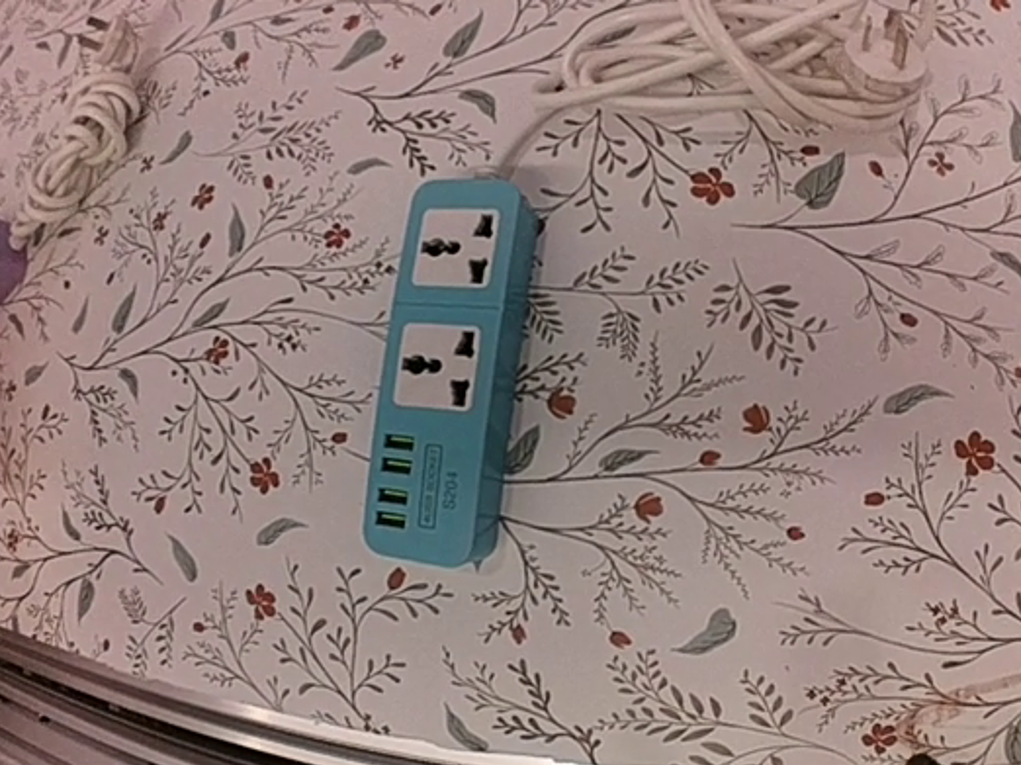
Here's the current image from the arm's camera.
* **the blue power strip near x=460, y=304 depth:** 25.6 cm.
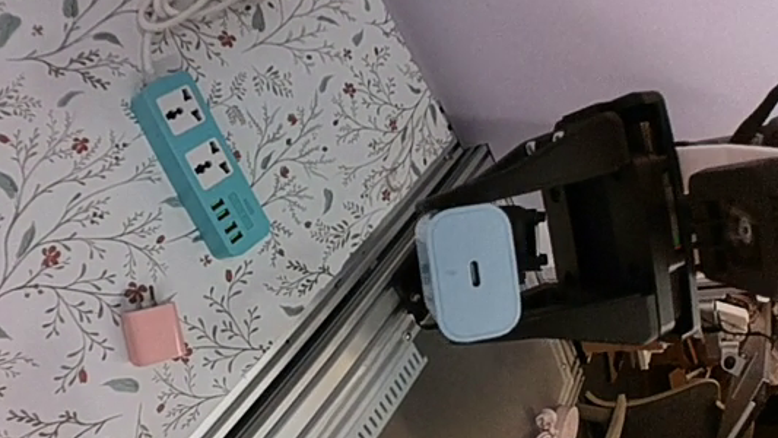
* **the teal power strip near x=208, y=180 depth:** 38.7 cm.
